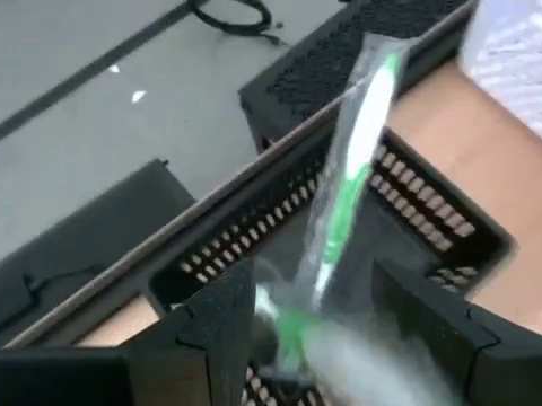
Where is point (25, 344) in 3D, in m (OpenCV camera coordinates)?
(-0.143, 0.083, 0.213)

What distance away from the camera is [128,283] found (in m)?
0.222

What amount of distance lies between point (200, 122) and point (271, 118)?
29.56 inches

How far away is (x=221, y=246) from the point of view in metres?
0.204

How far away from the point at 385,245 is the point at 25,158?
1.445 metres

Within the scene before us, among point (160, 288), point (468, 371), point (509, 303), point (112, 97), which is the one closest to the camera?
point (468, 371)

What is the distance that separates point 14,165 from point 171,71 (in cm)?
64.7

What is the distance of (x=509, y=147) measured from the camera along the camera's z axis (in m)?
0.240

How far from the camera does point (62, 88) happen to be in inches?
54.62

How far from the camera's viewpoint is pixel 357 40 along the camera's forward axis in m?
0.600

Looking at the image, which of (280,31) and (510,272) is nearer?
(510,272)

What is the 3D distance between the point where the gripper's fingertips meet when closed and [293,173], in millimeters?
101

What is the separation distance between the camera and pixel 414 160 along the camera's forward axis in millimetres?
192

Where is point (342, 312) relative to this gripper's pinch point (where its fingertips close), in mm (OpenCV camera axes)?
(31, 46, 108)

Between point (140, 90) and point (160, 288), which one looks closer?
point (160, 288)

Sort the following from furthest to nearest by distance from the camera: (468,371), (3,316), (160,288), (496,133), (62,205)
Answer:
(62,205), (3,316), (496,133), (160,288), (468,371)

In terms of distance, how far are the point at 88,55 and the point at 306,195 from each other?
1511 mm

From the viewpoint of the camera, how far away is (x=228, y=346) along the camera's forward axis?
0.073 meters

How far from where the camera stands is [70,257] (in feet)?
2.064

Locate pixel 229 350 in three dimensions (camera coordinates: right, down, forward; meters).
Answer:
(-0.008, 0.030, 0.074)

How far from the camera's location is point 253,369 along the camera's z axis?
0.629ft

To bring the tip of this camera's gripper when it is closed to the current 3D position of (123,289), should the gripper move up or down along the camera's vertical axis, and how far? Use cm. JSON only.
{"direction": "down", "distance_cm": 3.2}

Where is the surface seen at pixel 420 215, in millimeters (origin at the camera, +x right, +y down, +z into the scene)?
(88, 8, 213)

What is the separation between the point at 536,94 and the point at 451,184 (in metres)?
0.098

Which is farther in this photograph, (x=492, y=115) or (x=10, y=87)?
(x=10, y=87)

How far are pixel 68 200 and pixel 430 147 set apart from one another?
1254 millimetres

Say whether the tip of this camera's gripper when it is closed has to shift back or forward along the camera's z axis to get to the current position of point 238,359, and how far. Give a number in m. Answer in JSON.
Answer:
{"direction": "back", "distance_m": 0.027}
